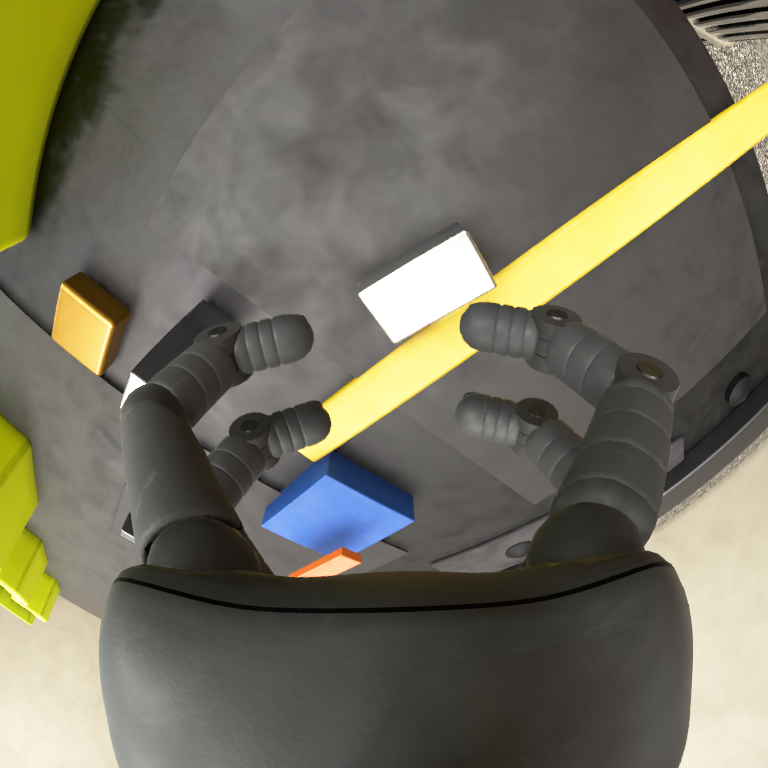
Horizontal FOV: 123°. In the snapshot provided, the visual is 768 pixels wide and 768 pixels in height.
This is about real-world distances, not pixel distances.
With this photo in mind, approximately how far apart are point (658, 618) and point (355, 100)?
280 millimetres

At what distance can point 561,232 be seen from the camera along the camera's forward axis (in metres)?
0.240

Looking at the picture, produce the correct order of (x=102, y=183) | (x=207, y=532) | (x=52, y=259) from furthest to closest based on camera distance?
1. (x=52, y=259)
2. (x=102, y=183)
3. (x=207, y=532)

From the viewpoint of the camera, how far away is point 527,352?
0.323ft

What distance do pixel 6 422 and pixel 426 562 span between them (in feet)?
2.565

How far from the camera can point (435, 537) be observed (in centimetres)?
49.9

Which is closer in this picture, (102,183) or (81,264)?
(102,183)

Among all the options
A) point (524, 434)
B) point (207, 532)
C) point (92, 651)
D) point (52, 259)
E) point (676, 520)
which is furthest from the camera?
point (92, 651)

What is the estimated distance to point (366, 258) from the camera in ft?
0.854

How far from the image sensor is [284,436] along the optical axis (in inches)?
4.76

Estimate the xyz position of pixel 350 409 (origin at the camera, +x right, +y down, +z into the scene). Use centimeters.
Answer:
(-3.2, 2.4, 33.9)

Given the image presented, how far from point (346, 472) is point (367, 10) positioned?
0.422 meters

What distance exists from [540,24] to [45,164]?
44.9cm

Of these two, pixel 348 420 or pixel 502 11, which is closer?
pixel 502 11

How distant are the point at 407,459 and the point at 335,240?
250 mm

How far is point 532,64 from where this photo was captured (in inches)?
6.58

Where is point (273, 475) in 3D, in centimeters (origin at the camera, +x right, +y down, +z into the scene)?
(-13.6, 11.3, 41.5)

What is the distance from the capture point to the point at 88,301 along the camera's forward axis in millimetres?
245

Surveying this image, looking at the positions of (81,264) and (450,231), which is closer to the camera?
(450,231)

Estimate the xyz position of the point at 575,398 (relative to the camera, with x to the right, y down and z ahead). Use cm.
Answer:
(20.2, 1.5, 33.9)

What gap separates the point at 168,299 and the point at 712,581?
3366mm

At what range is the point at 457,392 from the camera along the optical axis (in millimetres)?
333

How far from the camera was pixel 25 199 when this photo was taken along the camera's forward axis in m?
0.184
